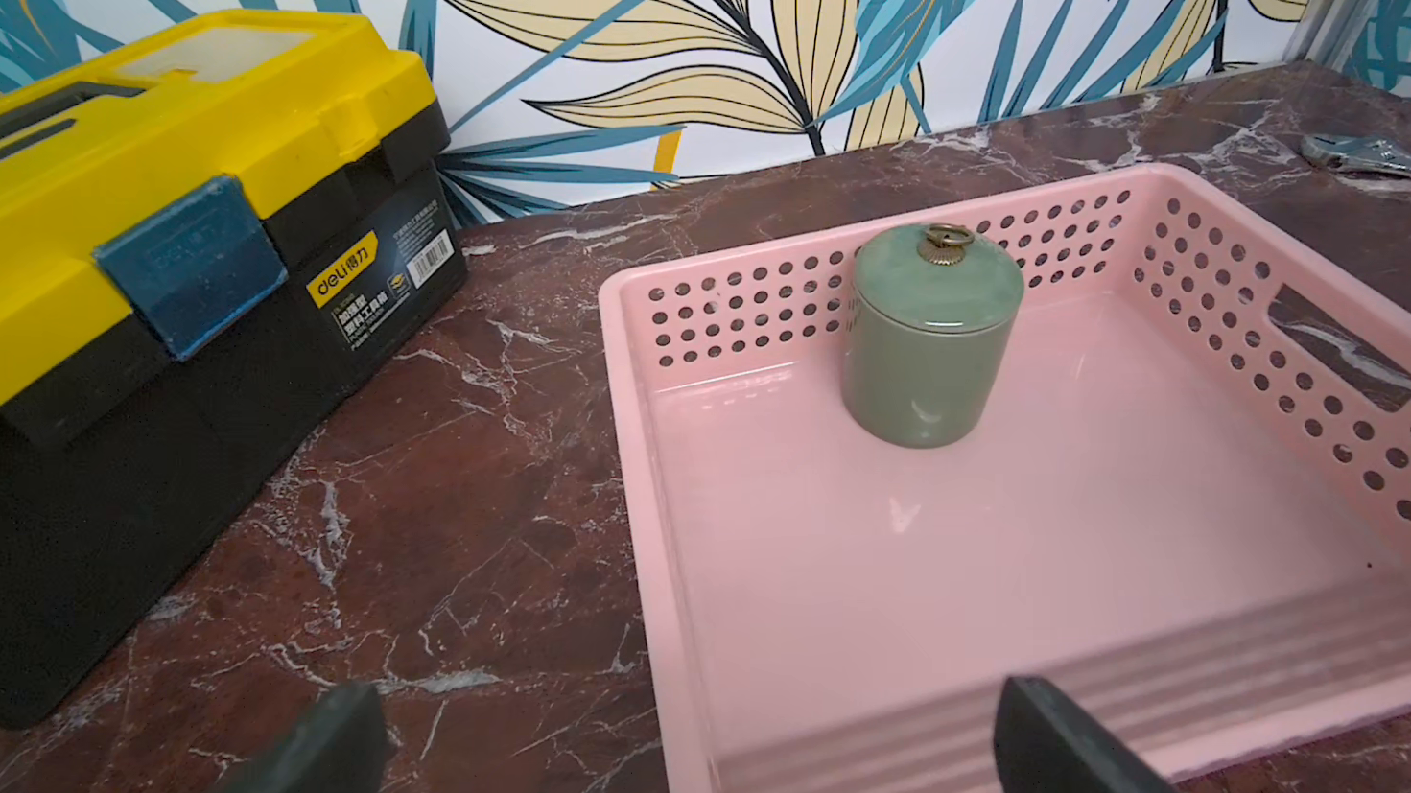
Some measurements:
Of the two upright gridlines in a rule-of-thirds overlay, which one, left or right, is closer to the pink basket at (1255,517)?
Right.
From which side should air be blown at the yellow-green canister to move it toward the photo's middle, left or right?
Right.
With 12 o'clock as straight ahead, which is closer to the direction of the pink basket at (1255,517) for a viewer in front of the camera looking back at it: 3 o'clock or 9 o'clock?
9 o'clock.
